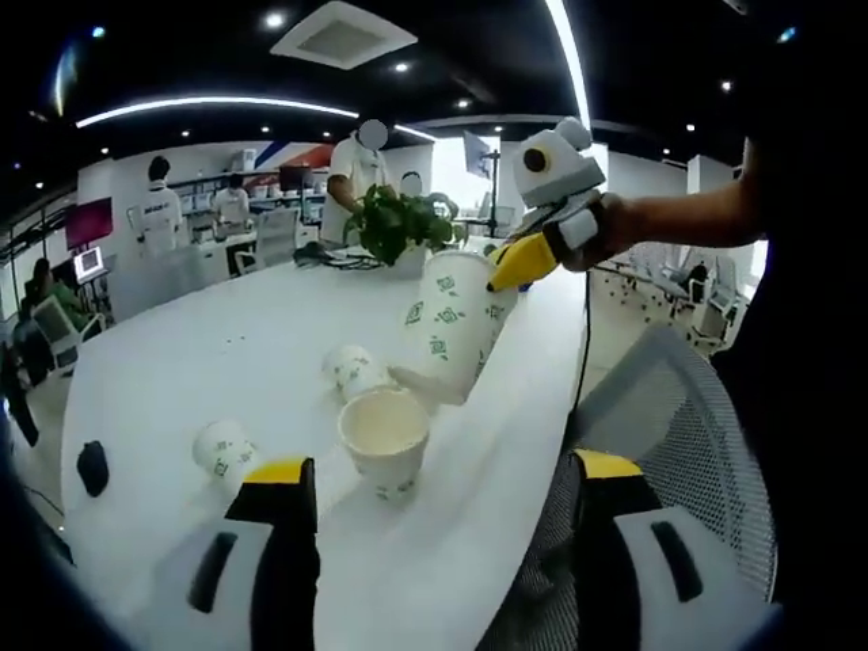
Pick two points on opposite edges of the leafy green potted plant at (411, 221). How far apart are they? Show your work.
Actual size ~ 25.0 cm
Edges: (386, 265), (426, 197)
Size in pixels = sqrt((426 - 386)**2 + (265 - 197)**2) = 79 px
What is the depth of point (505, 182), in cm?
529.8
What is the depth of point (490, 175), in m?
2.301
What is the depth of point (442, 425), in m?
0.336
